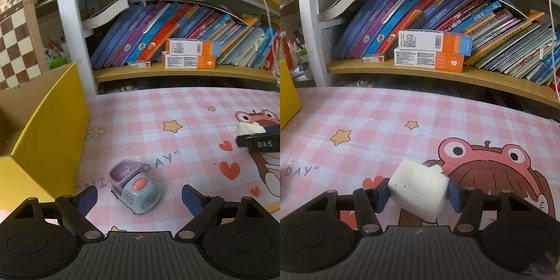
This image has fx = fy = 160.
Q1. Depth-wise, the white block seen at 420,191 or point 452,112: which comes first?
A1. Should be the white block seen at 420,191.

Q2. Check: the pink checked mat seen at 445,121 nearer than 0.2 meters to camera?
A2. No.

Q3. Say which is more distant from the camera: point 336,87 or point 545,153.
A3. It would be point 336,87.

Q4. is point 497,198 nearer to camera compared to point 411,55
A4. Yes.

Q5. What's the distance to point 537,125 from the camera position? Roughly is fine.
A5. 0.26 meters from the camera.

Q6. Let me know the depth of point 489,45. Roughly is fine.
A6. About 0.29 meters.

